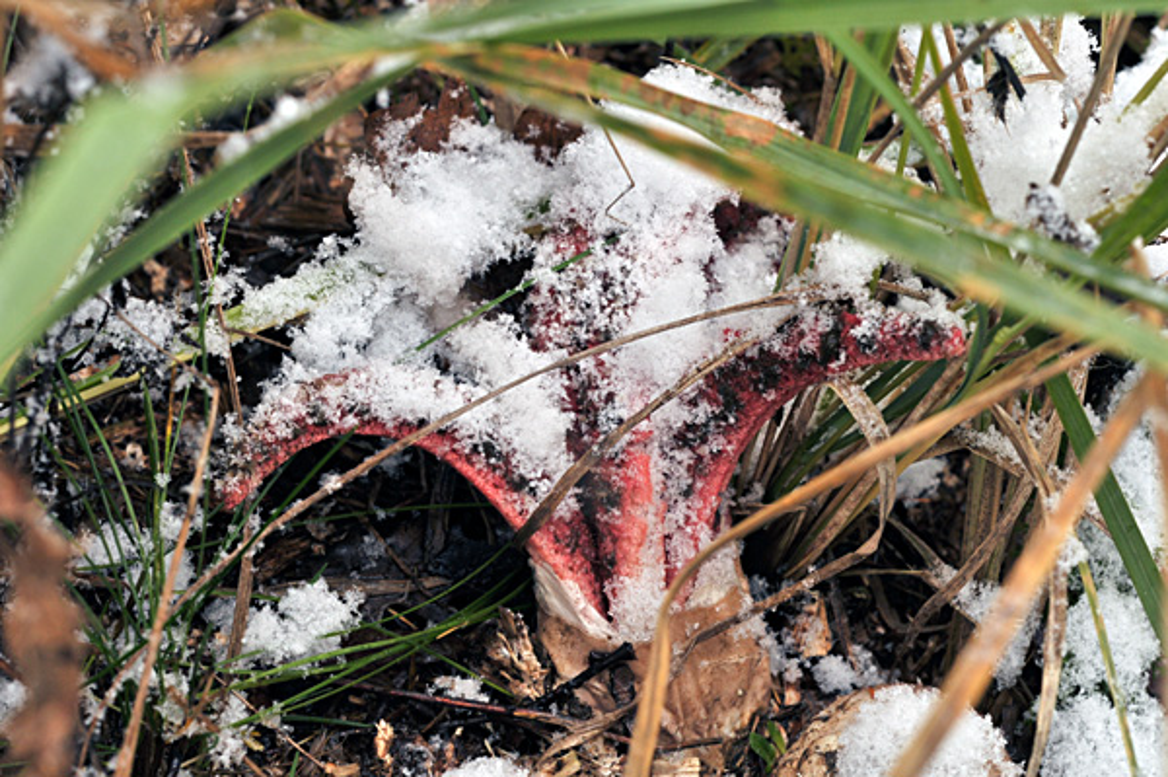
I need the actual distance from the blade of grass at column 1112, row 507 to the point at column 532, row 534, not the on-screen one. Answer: ~84 mm
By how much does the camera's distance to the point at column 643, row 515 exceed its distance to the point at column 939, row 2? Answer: ~63 mm
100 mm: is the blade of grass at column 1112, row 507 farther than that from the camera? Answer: Yep
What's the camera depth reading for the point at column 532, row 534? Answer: ~201 mm
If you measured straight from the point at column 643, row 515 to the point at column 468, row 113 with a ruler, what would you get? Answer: ~77 mm
